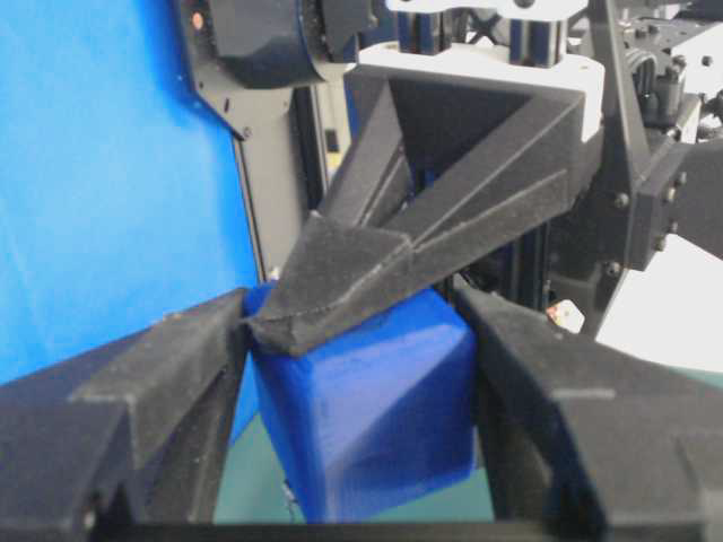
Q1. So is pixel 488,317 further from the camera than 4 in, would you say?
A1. Yes.

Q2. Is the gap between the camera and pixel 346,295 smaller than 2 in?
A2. No.

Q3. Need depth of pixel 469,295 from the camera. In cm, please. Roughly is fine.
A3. Around 15 cm.

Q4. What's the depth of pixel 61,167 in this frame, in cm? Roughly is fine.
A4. Around 45 cm.

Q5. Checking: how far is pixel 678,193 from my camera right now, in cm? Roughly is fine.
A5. Around 21 cm.

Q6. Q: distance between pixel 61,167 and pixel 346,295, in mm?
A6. Around 365 mm.

